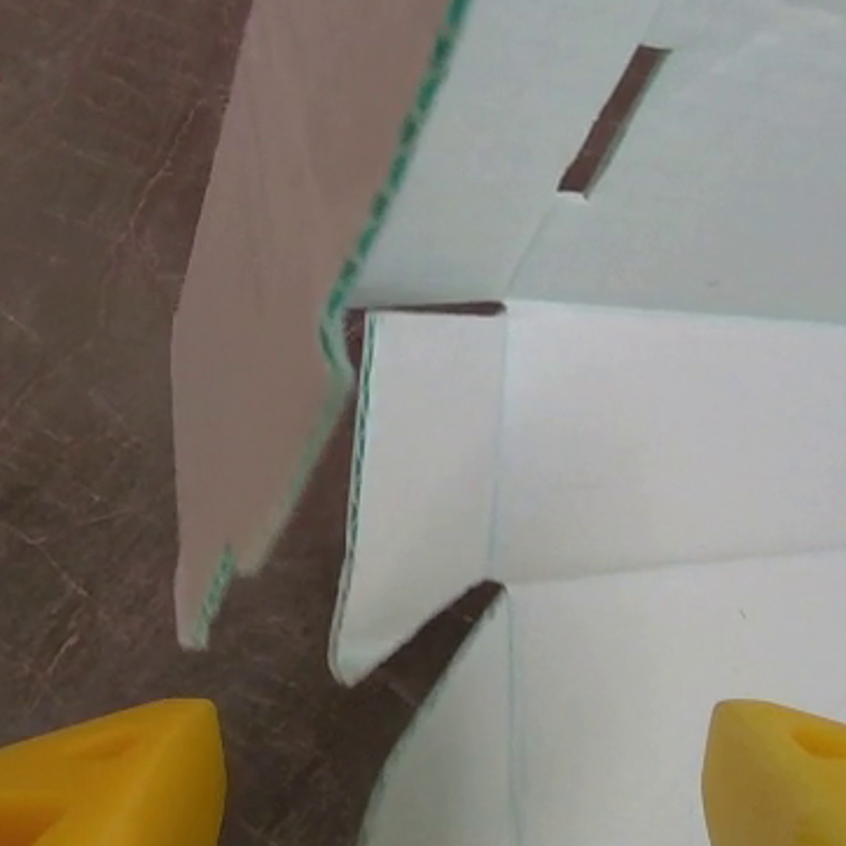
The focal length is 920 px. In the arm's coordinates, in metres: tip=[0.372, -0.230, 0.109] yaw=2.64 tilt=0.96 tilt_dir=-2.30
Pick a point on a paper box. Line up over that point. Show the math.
Paper box: at (781, 417)
Spot straight below the gripper: (315, 800)
Error right in the image: about 0.062 m
Error up in the image: about 0.055 m
Image right, in the arm's axes = (cos(yaw), sin(yaw)) = (cos(2.64), sin(2.64)) = (-0.877, 0.481)
Image up, in the arm's axes = (-sin(yaw), cos(yaw)) = (-0.481, -0.877)
Move = error right * image right + error up * image up = 0.062 * (-0.877, 0.481) + 0.055 * (-0.481, -0.877) = (-0.081, -0.018) m
Target = tip + move = (0.372, -0.230) + (-0.081, -0.018) = (0.291, -0.248) m
Distance to move = sqrt((-0.081)^2 + (-0.018)^2) = 0.083 m
Lined up to begin with (within 0.02 m)? 0.083 >= 0.02, so no
